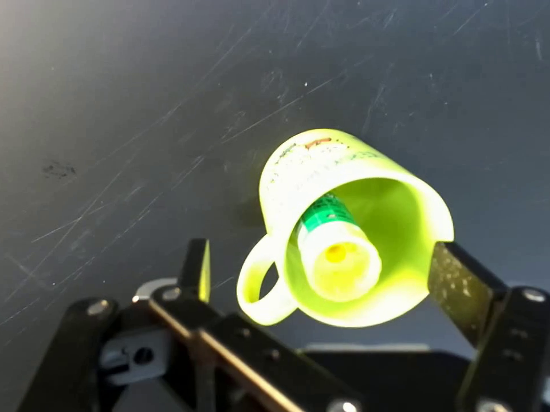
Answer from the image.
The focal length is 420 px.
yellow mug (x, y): x=322, y=166
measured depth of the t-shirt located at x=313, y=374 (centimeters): not in frame
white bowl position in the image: not in view
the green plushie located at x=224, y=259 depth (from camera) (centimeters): not found
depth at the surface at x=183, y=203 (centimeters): 28.6
